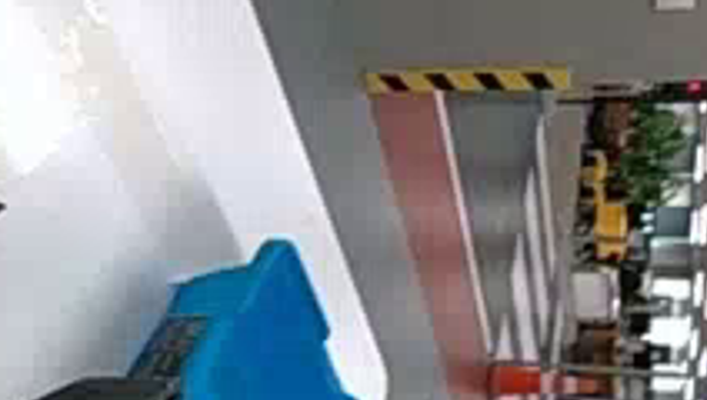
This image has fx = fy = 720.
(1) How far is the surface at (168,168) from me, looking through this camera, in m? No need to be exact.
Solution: Roughly 0.51 m
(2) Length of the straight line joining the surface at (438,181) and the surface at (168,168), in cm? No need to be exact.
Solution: Roughly 341 cm
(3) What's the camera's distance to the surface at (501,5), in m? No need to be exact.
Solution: Roughly 2.43 m
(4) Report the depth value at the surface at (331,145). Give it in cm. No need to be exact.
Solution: Roughly 260 cm
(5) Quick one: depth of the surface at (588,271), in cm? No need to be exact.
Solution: Roughly 875 cm
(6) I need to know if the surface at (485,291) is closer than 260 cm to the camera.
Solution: No
